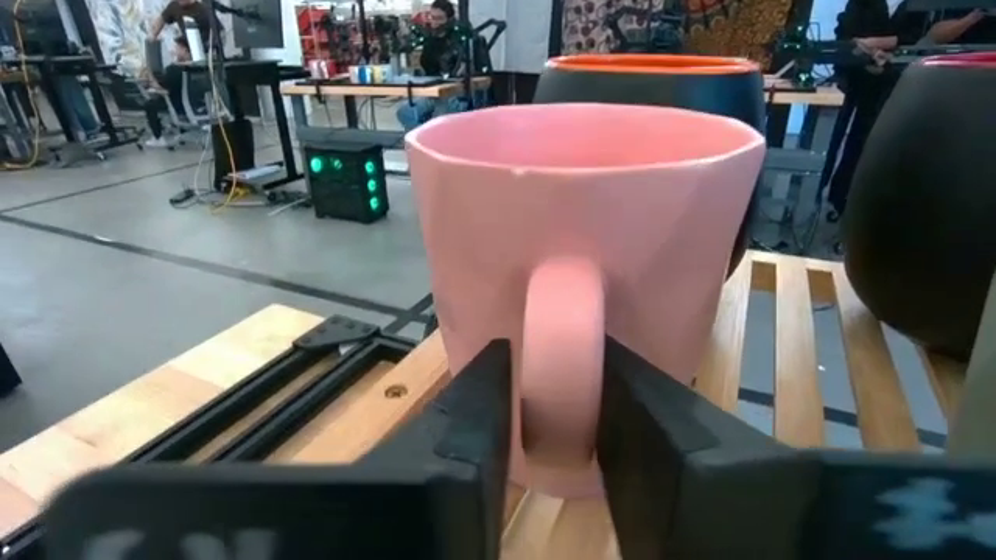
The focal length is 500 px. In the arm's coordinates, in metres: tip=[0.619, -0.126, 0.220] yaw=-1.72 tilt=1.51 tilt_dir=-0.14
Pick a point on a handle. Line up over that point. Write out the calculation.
Handle: pixel (565, 296)
Spot straight below the gripper: (545, 363)
Error right in the picture ≈ 0.003 m
Error up in the picture ≈ -0.013 m (measured in the arm's xy plane; from this camera angle, the point appears above the landing spot)
Picture right, in the arm's axes = (cos(yaw), sin(yaw)) = (cos(-1.72), sin(-1.72)) = (-0.149, -0.989)
Picture up, in the arm's axes = (-sin(yaw), cos(yaw)) = (0.989, -0.149)
Move = error right · picture right + error up · picture up = 0.003 · (-0.149, -0.989) + (-0.013) · (0.989, -0.149) = (-0.013, -0.001) m
Target = tip + move = (0.619, -0.126) + (-0.013, -0.001) = (0.606, -0.127) m
Distance to move = √((-0.013)² + (-0.001)²) = 0.013 m
Lined up before the move (within 0.02 m)? 0.013 < 0.02, so yes
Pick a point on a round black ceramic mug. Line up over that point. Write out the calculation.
Round black ceramic mug: pixel (918, 227)
Spot straight below the gripper: (545, 363)
Error right in the picture ≈ 0.135 m
Error up in the picture ≈ 0.072 m
Picture right, in the arm's axes = (cos(yaw), sin(yaw)) = (cos(-1.72), sin(-1.72)) = (-0.149, -0.989)
Picture up, in the arm's axes = (-sin(yaw), cos(yaw)) = (0.989, -0.149)
Move = error right · picture right + error up · picture up = 0.135 · (-0.149, -0.989) + 0.072 · (0.989, -0.149) = (0.051, -0.144) m
Target = tip + move = (0.619, -0.126) + (0.051, -0.144) = (0.670, -0.270) m
Distance to move = √(0.051² + (-0.144)²) = 0.153 m
Lined up before the move (within 0.02 m)? 0.153 ≥ 0.02, so no
